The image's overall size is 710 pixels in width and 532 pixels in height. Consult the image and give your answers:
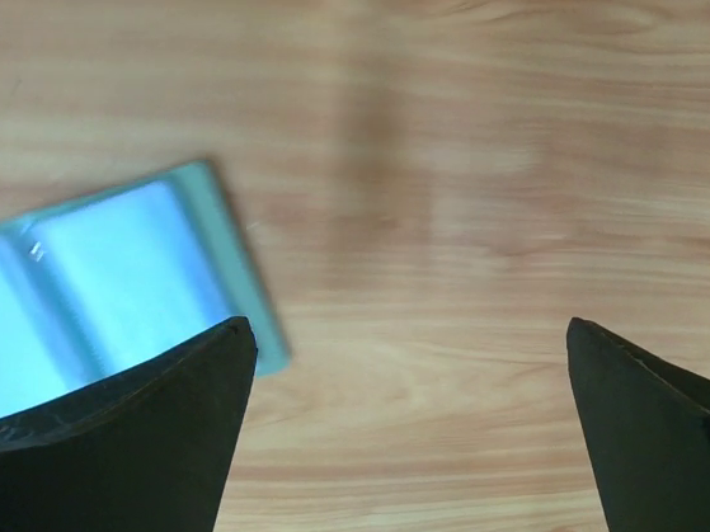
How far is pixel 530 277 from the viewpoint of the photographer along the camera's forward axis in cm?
26.7

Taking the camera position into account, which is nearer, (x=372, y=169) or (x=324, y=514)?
(x=372, y=169)

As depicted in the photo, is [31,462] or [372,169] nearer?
[31,462]

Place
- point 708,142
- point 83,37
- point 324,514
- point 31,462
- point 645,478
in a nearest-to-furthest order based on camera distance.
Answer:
point 31,462 → point 645,478 → point 83,37 → point 708,142 → point 324,514

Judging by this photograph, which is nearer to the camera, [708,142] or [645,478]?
[645,478]

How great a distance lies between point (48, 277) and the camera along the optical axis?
0.804ft

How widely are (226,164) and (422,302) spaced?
111 mm

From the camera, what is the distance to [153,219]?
0.243 m

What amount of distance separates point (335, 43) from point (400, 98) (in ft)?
0.116

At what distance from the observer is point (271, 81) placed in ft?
0.777

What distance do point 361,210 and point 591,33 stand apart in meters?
0.132

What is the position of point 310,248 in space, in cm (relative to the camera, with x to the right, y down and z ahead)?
(-2.0, -0.8, 25.7)

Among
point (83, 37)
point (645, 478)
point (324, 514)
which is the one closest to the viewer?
point (645, 478)

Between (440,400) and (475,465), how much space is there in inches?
1.85

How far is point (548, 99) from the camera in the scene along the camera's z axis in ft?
0.799

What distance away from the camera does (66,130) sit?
23.9 cm

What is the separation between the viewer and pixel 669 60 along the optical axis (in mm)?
241

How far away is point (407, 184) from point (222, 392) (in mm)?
150

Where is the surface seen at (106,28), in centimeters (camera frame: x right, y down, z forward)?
(-9.9, -9.5, 22.9)

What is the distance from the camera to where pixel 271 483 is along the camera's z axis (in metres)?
0.291

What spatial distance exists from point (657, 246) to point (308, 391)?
0.194 metres

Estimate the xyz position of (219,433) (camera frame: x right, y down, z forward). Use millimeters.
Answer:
(-30, 38, 126)

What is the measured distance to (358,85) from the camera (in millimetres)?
239
